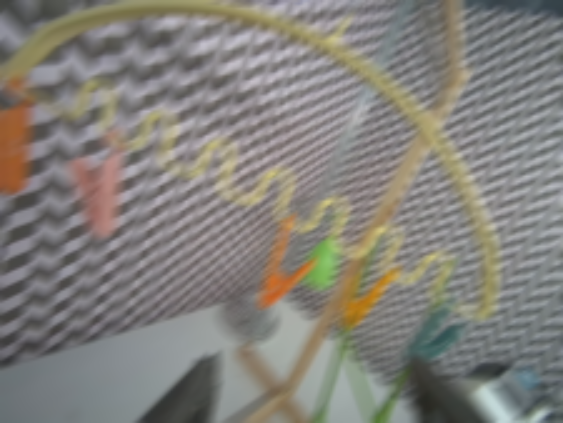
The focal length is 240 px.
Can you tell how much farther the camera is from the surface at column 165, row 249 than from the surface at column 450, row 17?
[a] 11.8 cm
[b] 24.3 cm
b
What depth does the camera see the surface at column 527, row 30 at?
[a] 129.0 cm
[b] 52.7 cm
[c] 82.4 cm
b
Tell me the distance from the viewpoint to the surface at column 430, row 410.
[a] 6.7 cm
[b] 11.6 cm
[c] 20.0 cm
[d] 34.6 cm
a
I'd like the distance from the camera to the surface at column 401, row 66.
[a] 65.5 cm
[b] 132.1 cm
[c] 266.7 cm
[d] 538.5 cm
a
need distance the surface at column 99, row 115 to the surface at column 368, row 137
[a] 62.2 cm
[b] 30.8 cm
a
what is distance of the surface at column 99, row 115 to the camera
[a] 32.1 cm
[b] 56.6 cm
a
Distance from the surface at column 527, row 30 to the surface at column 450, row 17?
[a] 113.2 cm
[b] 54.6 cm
b
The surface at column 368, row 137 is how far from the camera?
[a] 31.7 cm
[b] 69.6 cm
b
